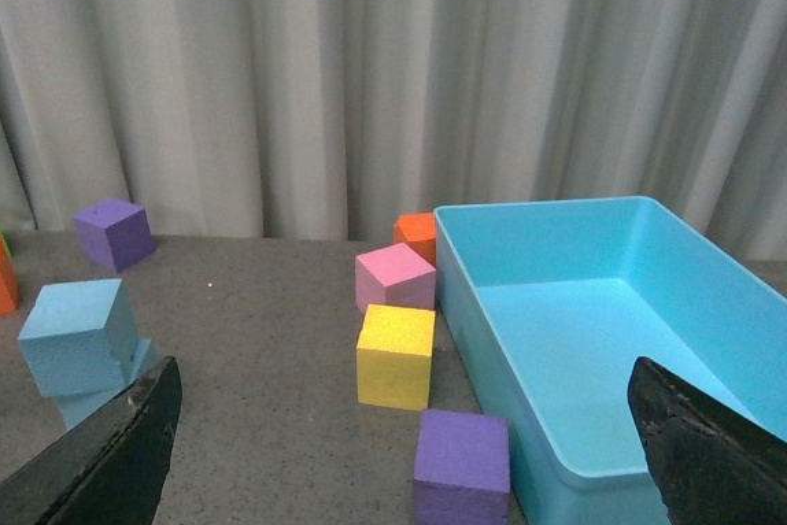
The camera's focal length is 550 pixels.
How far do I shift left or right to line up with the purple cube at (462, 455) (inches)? right by 2.5 inches
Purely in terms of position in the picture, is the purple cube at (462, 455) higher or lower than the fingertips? lower
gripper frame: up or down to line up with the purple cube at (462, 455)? down
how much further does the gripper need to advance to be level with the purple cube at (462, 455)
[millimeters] 160 millimeters
